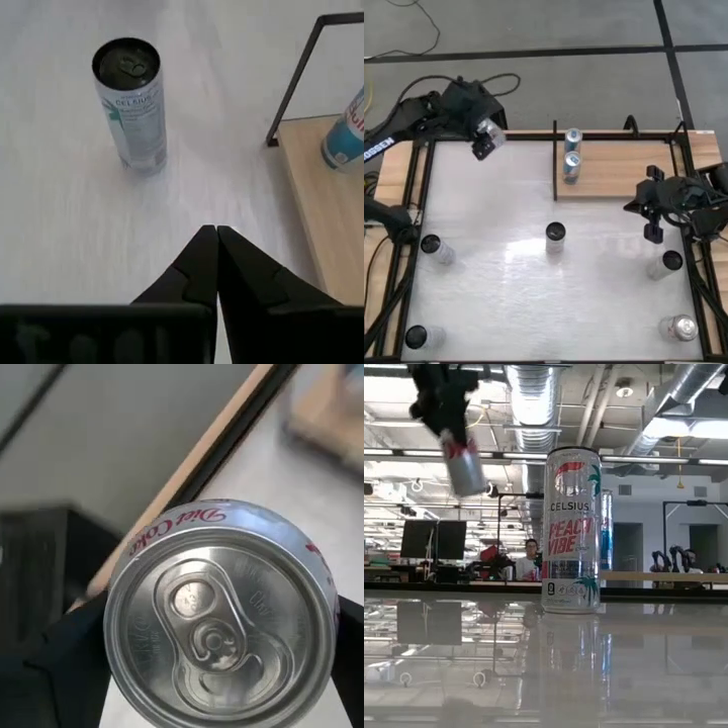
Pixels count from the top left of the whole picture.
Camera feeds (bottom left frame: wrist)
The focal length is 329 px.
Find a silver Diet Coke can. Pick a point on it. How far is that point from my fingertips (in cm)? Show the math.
Where the fingertips would meet: at (217, 605), depth ≈ 11.0 cm
Silver Diet Coke can: at (221, 616), depth ≈ 8.6 cm
Forward = object depth − fingertip depth = 8.6 − 11.0 = -2.4 cm
Right of the fingertips ≈ -0.1 cm
Down from the fingertips ≈ -0.1 cm
Total distance = √(forward² + right² + down²) = √((-2.4)² + (-0.1)² + (-0.1)²) = 2.4 cm
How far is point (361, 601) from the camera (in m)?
0.347
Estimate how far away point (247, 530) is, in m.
0.084
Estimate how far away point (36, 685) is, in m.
0.057
